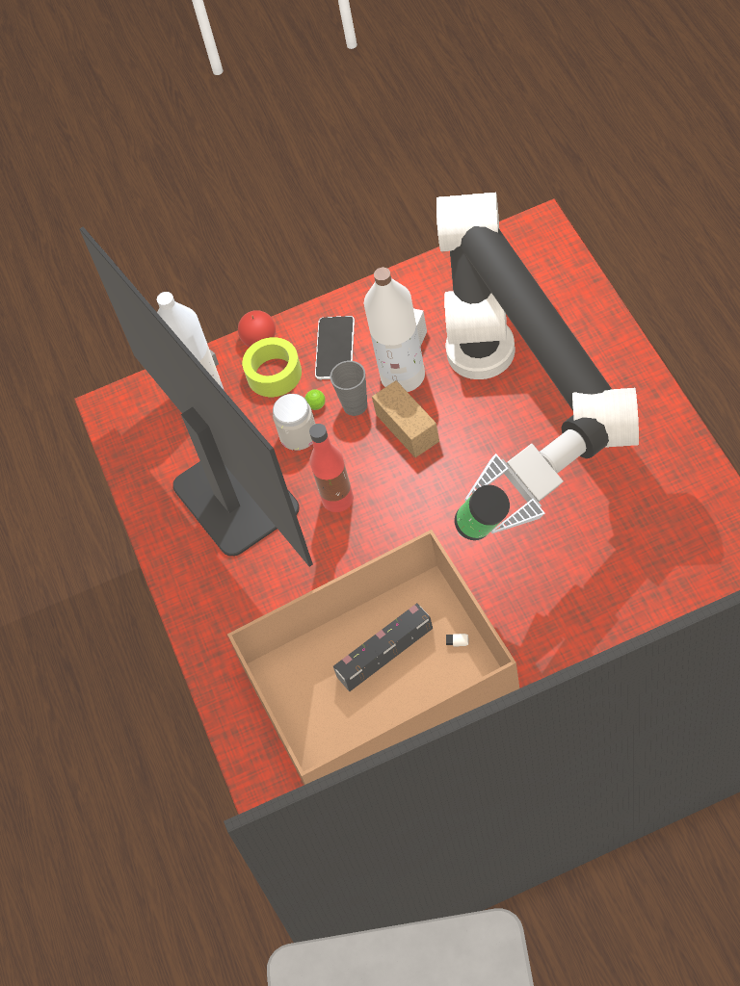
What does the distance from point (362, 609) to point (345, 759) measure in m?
0.339

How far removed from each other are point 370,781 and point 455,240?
1.041 meters

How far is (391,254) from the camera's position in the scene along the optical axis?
4.171 m

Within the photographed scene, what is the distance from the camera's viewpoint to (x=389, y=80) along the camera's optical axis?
449.4 centimetres

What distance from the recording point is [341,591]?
2.901 metres

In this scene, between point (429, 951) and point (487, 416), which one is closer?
point (429, 951)

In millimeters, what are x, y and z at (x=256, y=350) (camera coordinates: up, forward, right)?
(281, 3247, -223)

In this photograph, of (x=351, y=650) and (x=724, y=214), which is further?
(x=724, y=214)

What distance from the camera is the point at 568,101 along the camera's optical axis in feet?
14.316

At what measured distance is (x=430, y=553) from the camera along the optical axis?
2.944 m

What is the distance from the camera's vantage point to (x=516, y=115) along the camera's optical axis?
4.363 metres

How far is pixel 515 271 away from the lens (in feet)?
9.776

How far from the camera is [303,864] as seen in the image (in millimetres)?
2717

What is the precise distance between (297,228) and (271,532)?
1.405m

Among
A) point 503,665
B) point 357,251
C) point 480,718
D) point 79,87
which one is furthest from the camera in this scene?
point 79,87

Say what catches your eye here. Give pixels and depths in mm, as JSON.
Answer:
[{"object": "box", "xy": [383, 647], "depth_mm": 2866}]

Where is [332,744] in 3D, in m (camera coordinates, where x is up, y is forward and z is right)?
(-0.432, 2.834, -0.064)

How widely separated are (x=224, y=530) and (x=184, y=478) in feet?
0.487
